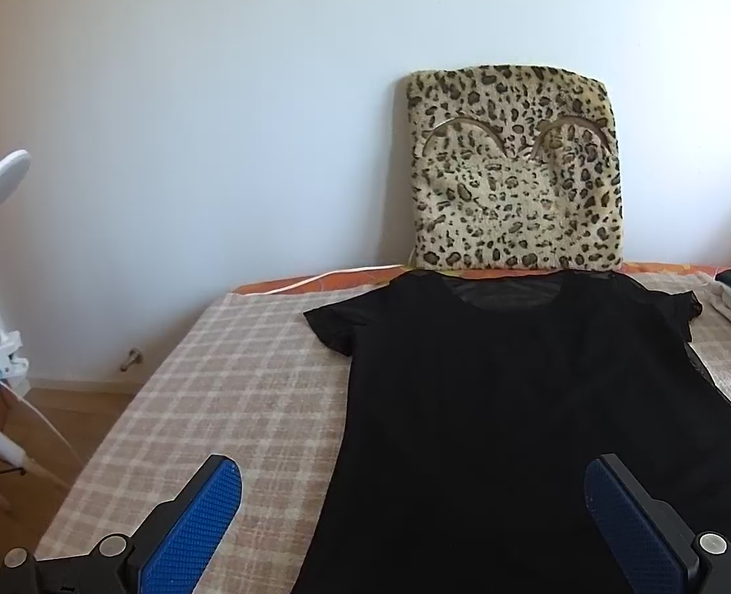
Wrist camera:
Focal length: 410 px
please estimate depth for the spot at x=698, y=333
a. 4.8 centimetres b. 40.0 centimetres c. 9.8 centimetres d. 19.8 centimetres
b
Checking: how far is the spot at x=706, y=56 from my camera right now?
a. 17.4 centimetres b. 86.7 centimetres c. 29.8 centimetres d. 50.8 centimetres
d
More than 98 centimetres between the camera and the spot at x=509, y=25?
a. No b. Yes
a
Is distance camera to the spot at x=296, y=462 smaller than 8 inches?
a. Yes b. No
b
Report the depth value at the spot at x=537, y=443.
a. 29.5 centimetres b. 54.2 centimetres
a
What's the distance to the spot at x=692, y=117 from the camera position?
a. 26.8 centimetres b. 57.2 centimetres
b
